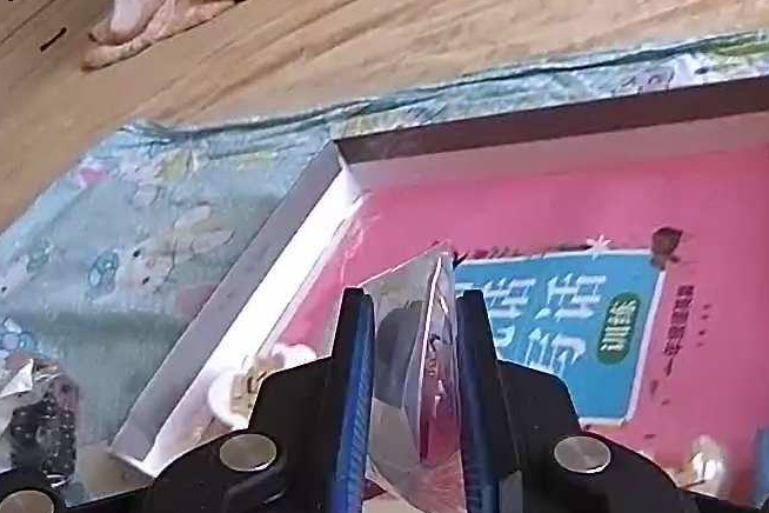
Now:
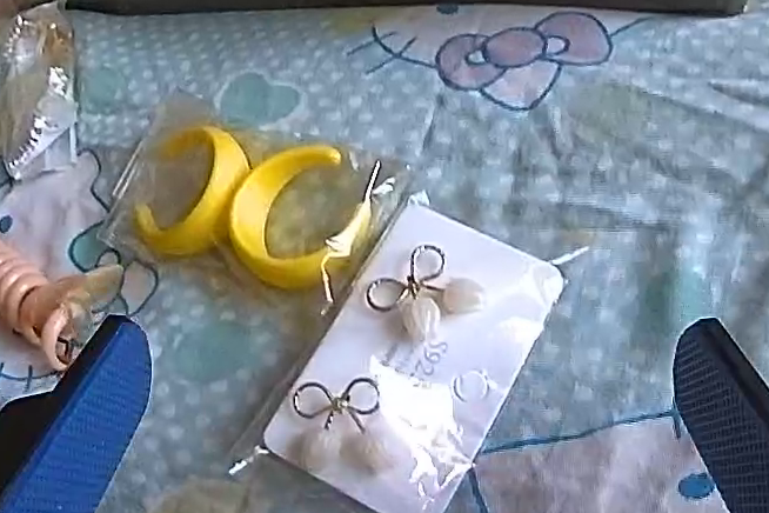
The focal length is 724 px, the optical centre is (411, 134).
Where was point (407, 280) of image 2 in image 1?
out of view
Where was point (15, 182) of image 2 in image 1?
out of view
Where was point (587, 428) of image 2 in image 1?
out of view
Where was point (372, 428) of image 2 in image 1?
out of view
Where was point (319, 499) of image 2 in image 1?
out of view
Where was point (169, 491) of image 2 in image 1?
out of view
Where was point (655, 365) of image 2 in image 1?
out of view
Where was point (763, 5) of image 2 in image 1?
out of view
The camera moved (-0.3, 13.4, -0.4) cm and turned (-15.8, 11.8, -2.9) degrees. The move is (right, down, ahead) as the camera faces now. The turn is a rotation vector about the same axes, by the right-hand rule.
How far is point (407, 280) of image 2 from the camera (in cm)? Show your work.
Match in image 1: out of view, so can't triangulate
Depth by eye ≈ 15.5 cm
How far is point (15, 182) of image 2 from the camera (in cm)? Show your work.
Match in image 1: out of view, so can't triangulate
Depth by eye ≈ 23.0 cm
